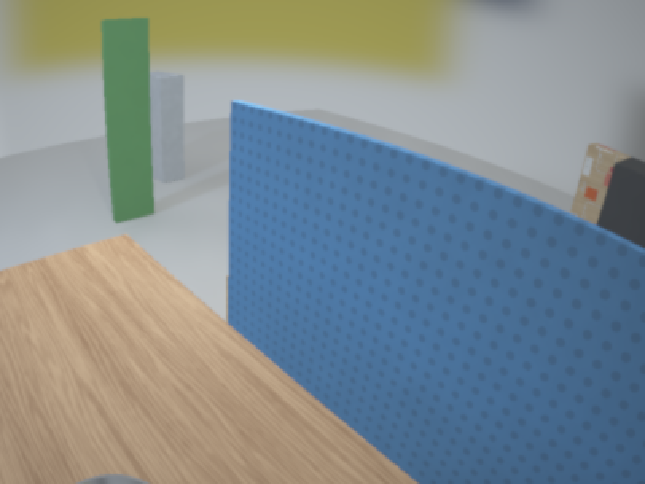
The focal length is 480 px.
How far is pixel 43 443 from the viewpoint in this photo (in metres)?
0.416

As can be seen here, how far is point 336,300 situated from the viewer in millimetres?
867

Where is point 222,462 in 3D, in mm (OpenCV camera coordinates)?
(-99, 223, 441)

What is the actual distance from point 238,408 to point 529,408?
40.7 cm

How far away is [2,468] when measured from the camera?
37.3cm

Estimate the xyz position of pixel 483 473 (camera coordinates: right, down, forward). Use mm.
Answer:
(273, 367, 689)

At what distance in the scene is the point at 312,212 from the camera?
85.9 cm

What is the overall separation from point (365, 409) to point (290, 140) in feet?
1.713

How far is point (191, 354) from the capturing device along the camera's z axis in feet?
1.932

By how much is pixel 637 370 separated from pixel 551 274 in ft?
0.535

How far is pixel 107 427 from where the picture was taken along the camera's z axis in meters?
0.456

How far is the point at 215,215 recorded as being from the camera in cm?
275.0

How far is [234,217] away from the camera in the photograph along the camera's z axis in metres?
1.052

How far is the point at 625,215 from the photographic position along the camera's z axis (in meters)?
1.173

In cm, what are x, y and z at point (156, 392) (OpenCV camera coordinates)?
(-19.3, 17.5, 51.7)
